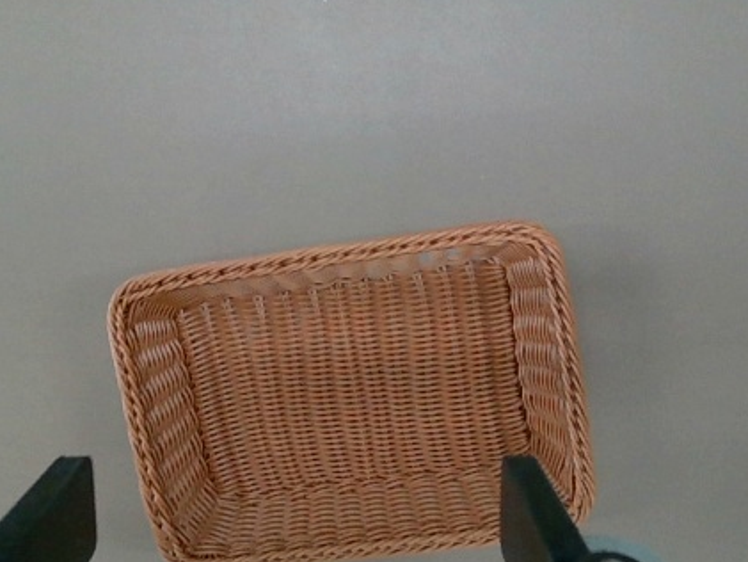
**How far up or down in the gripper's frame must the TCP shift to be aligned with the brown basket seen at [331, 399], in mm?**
129 mm down

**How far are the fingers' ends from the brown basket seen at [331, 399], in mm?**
Around 418 mm

